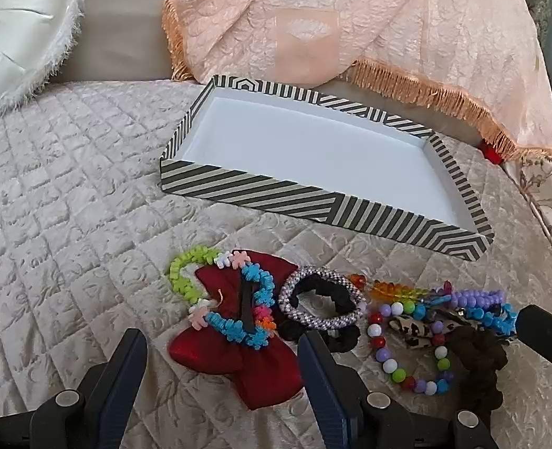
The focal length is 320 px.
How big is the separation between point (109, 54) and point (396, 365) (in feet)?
2.05

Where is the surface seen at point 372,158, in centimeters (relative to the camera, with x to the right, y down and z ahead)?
(12.2, -8.4, 39.1)

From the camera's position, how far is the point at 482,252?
0.948 ft

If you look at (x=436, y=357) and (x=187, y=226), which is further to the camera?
(x=187, y=226)

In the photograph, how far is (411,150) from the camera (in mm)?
443

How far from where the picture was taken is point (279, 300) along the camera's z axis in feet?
0.64

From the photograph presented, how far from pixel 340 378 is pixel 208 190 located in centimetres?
21.2

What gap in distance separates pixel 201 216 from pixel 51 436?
0.724 feet

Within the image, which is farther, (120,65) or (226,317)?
(120,65)

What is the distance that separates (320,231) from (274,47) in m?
0.34

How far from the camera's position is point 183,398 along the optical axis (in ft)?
0.51

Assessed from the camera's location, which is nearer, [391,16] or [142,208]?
[142,208]

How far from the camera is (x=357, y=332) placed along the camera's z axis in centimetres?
20.3

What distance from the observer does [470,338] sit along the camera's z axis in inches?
7.63

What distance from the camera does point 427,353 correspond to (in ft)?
0.68

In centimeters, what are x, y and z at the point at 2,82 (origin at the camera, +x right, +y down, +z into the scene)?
(-37.7, -22.6, 31.1)

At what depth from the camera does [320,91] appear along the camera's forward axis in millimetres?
526

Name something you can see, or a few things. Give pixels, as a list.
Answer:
- green bracelet (184,270)
- blue flower bracelet (240,306)
